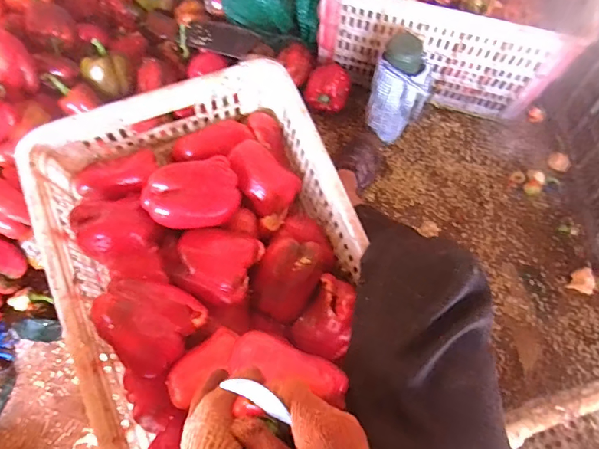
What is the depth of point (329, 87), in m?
0.985
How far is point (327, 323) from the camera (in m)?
0.553
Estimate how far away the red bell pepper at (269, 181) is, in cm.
65.9
